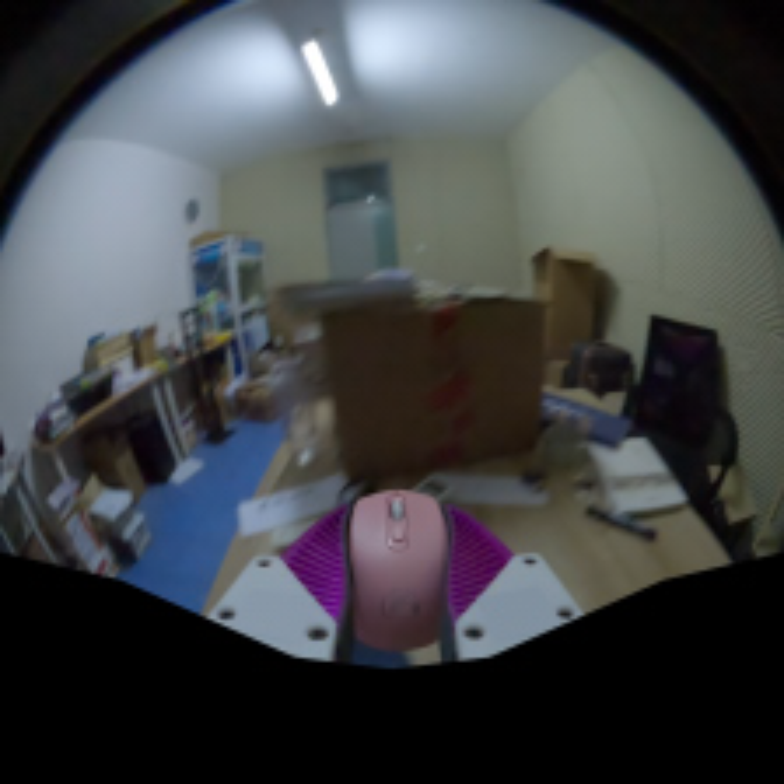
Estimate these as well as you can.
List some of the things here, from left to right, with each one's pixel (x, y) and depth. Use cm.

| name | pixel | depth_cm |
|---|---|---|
| cardboard box | [145, 348] | 175.7 |
| cardboard box | [257, 400] | 254.5 |
| white paper | [267, 512] | 48.1 |
| cardboard box | [414, 386] | 50.5 |
| white paper | [502, 491] | 49.2 |
| cardboard box | [554, 372] | 195.8 |
| cardboard box | [565, 278] | 179.9 |
| black bag | [603, 369] | 154.3 |
| black marker | [624, 523] | 33.6 |
| white paper | [635, 477] | 41.8 |

